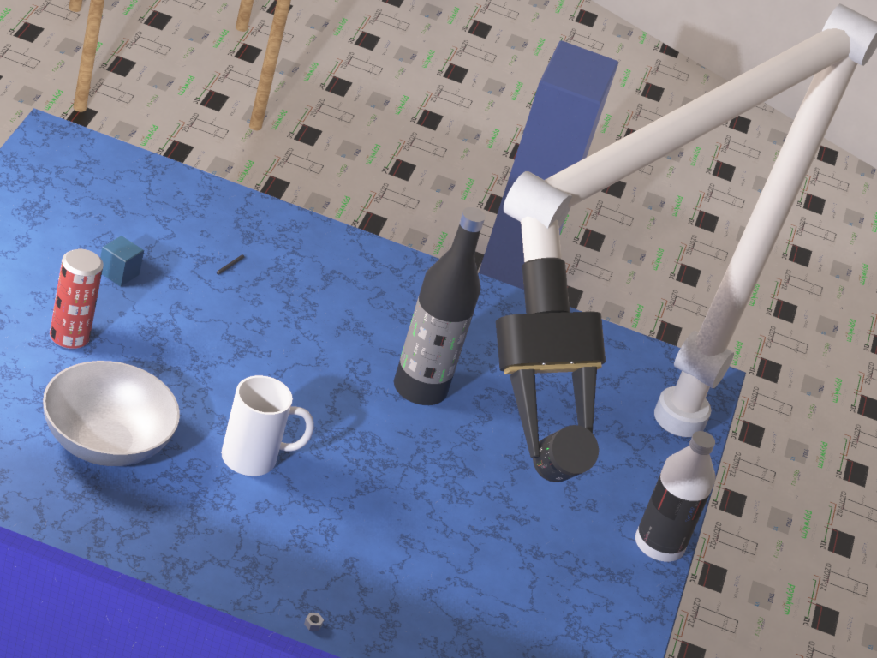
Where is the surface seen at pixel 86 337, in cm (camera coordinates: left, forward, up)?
(46.3, 303.0, -1.2)

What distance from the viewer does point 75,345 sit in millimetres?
3025

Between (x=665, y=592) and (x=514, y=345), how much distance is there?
1.551ft

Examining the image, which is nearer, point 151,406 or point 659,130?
point 659,130

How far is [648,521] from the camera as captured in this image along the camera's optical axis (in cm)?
297.2

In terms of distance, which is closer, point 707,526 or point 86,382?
point 86,382

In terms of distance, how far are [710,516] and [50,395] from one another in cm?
181.1

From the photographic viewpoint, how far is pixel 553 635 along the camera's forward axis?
111.91 inches

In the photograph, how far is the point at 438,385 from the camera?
3095 millimetres

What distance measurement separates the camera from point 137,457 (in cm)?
283.9

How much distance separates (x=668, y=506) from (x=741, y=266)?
0.346 metres

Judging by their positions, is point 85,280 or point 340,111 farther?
point 340,111

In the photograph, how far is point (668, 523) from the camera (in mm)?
2949

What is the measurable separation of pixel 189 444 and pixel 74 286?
252 mm

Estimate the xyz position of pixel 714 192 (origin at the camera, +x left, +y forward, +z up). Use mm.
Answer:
(-626, 5215, 310)

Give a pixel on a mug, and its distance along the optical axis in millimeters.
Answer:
(260, 426), 2876 millimeters

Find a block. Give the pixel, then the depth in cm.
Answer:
[122,260], 312.5 cm

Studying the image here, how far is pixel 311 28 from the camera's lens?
533.7 cm

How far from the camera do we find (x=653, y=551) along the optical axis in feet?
9.790
